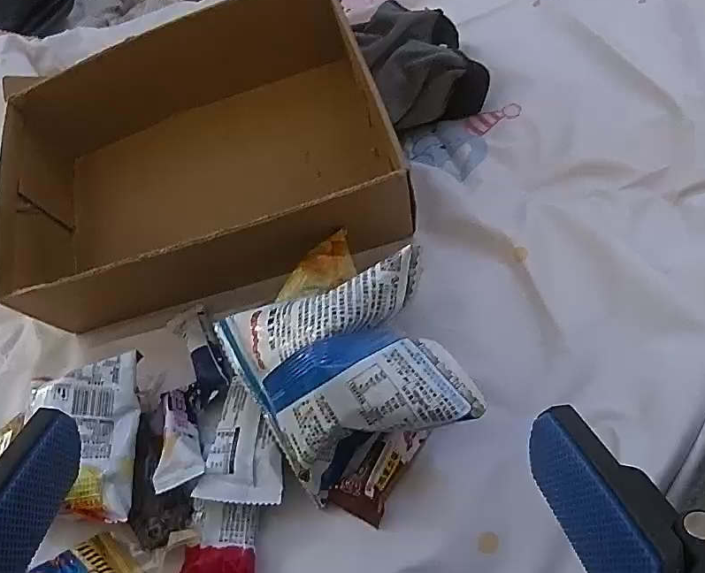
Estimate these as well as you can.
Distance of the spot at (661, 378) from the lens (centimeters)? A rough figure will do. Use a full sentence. The spot at (661, 378) sits 24 cm from the camera.
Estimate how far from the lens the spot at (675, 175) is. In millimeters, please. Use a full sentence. In this image, the depth of the spot at (675, 175) is roughly 327 mm.
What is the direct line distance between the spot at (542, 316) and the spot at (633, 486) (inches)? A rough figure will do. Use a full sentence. The vector from the spot at (542, 316) to the spot at (633, 486) has a length of 9 in.
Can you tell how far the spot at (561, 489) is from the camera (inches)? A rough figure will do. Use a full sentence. The camera sees the spot at (561, 489) at a depth of 4 in.
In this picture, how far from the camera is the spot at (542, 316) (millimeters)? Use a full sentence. The spot at (542, 316) sits 298 mm from the camera.
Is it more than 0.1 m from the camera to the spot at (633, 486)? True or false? False
